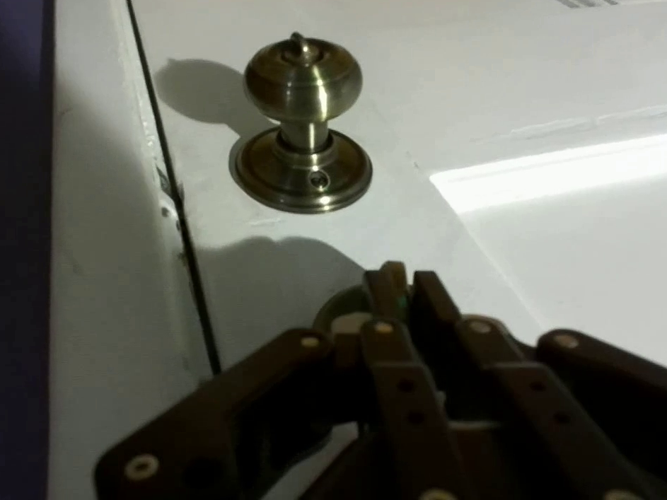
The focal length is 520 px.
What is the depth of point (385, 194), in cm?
25.5
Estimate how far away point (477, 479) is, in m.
0.082
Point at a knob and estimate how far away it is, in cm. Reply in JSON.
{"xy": [303, 166], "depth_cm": 24.8}
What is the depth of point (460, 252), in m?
0.230
